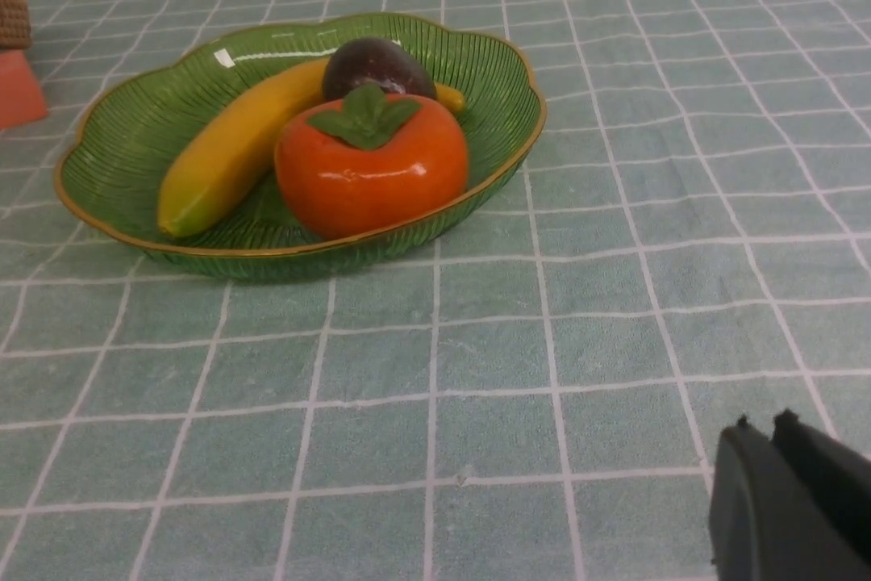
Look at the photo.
Question: Imagine looking back at the camera from the far side of the scene. Would the persimmon seen at (372, 148) be on your right or left compared to the banana seen at (222, 164)?
Answer: left

Question: After trading the spots of the banana seen at (222, 164) and the persimmon seen at (372, 148), which way would the persimmon seen at (372, 148) have moved in the picture, right or left?
Answer: left

